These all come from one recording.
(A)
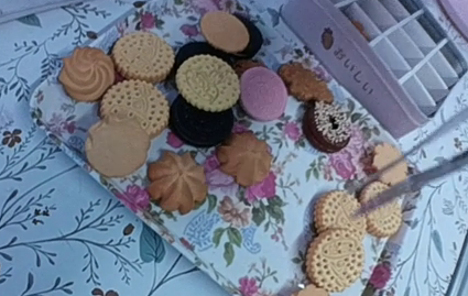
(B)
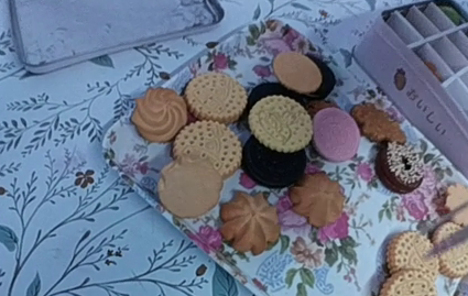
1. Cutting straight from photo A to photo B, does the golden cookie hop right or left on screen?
Right
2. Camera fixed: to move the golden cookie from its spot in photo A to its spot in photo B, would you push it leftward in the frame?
No
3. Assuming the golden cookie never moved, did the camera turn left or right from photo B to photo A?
Right
